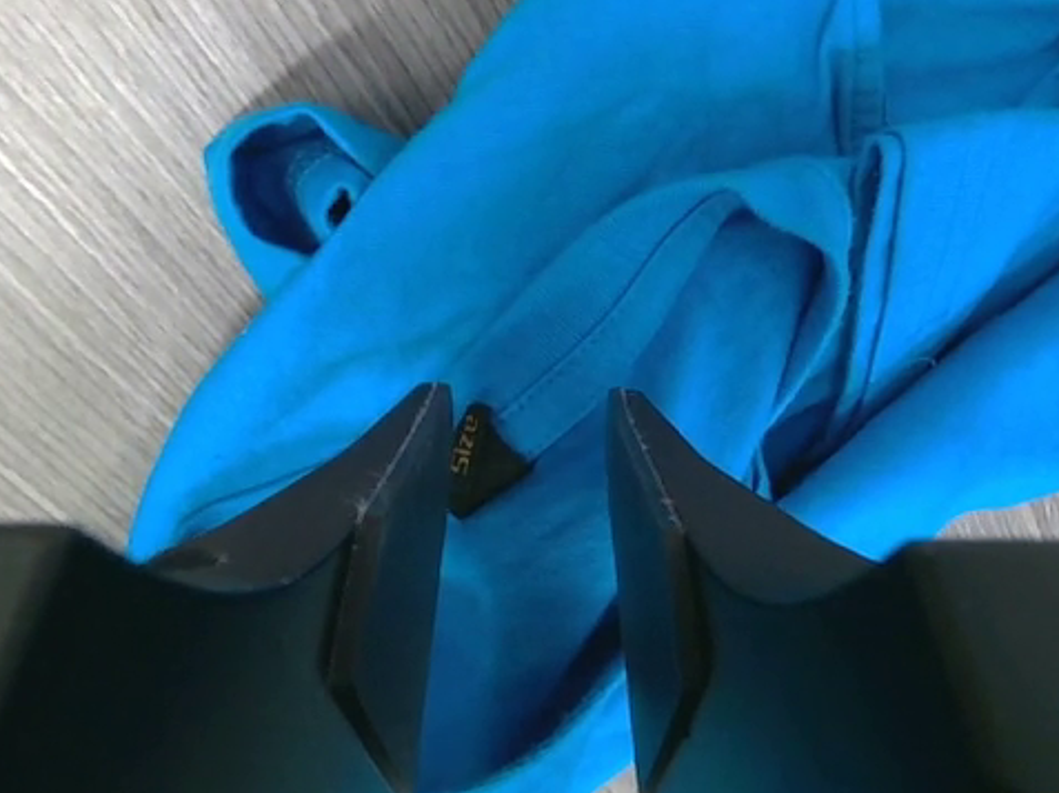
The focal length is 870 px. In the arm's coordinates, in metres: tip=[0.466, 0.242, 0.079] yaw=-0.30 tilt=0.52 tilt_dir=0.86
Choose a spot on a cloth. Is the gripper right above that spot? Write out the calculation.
Cloth: pixel (800, 165)
Going straight down, the gripper lands at: (510, 369)
Error right in the picture ≈ 0.055 m
Error up in the picture ≈ 0.035 m
Picture right, in the arm's axes = (cos(yaw), sin(yaw)) = (cos(-0.30), sin(-0.30)) = (0.955, -0.296)
Picture up, in the arm's axes = (-sin(yaw), cos(yaw)) = (0.296, 0.955)
Move = error right · picture right + error up · picture up = 0.055 · (0.955, -0.296) + 0.035 · (0.296, 0.955) = (0.063, 0.017) m
Goal = tip + move = (0.466, 0.242) + (0.063, 0.017) = (0.529, 0.259) m
Distance to move = √(0.063² + 0.017²) = 0.065 m
Lined up (within 0.02 m)? 0.065 ≥ 0.02, so no
